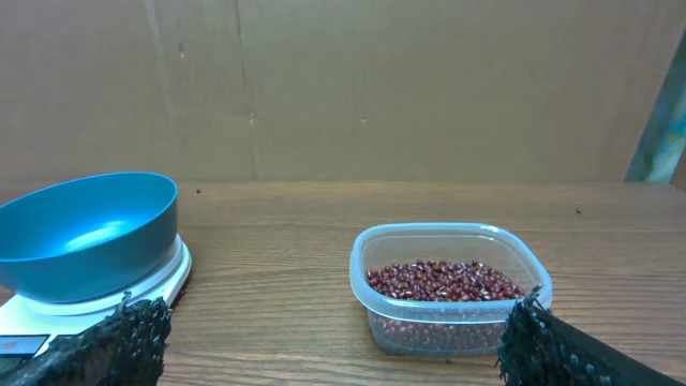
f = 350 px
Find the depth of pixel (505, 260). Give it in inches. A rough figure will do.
I'd estimate 13 in.
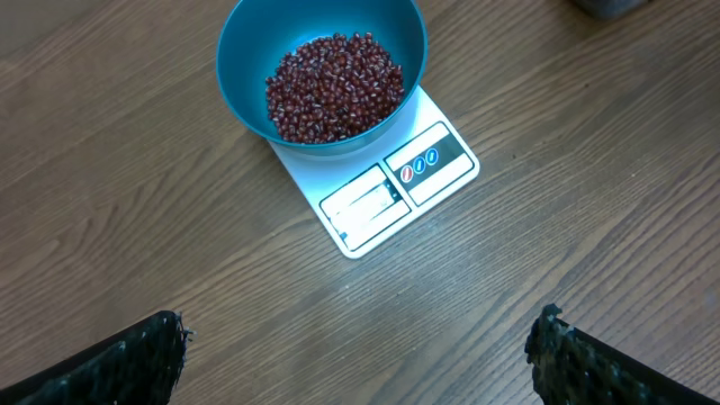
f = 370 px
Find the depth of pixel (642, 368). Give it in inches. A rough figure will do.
I'd estimate 3 in.
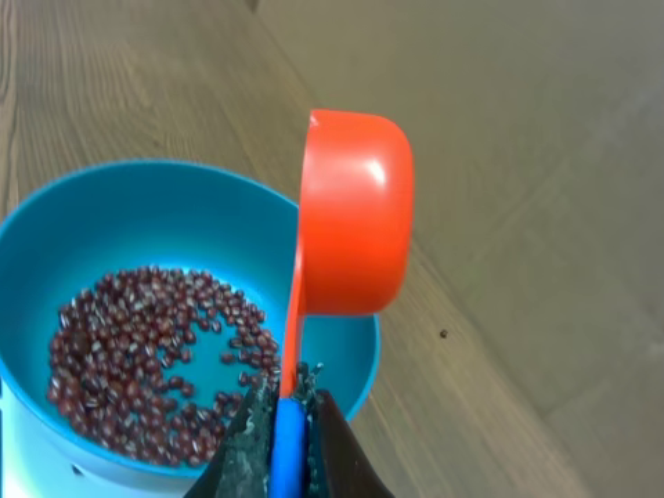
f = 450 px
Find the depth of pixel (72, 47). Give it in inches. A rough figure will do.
I'd estimate 19 in.
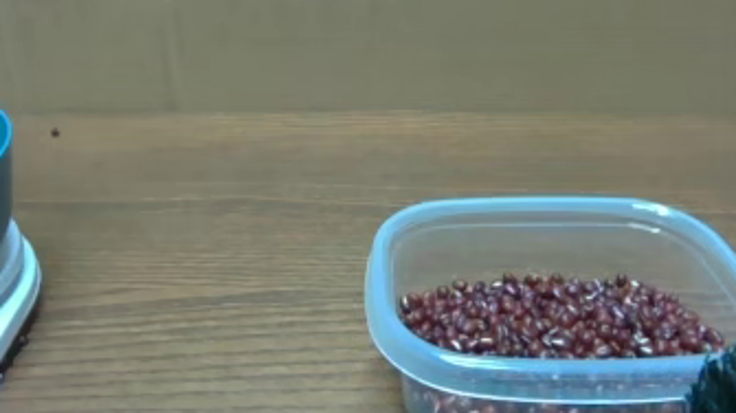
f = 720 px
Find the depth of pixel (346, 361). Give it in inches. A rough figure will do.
I'd estimate 14 in.
